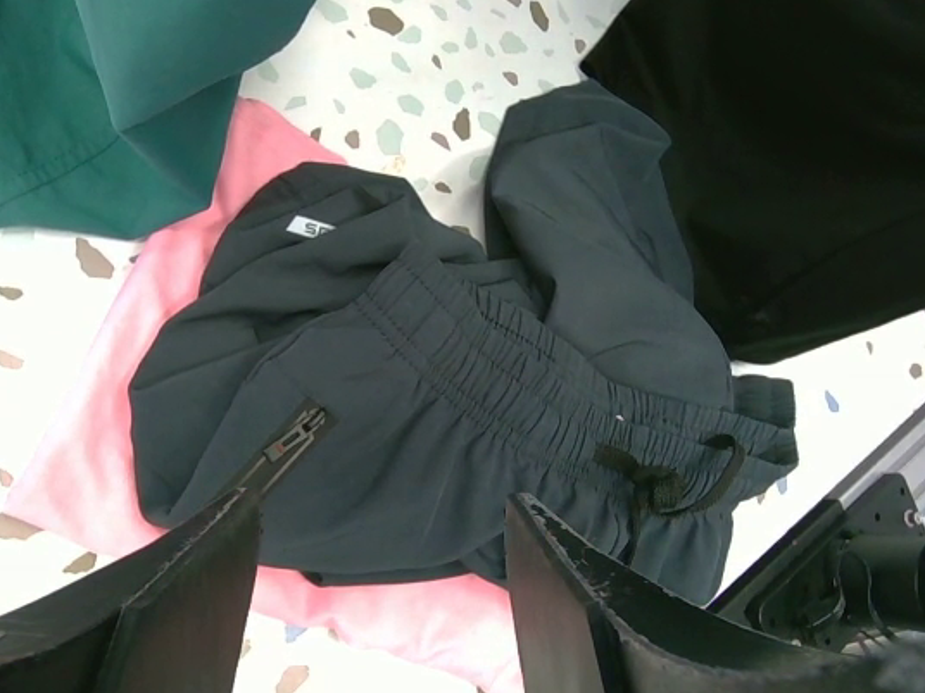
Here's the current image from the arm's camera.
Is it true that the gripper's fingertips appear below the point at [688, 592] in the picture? no
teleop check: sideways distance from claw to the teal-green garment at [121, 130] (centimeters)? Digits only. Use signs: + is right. -8.0
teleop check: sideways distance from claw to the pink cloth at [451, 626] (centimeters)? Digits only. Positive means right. 2.5
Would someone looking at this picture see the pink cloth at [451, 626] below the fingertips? yes
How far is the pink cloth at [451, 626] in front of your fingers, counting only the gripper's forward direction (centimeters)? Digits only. 5.5
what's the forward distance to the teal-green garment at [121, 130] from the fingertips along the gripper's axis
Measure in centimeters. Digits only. 11.3
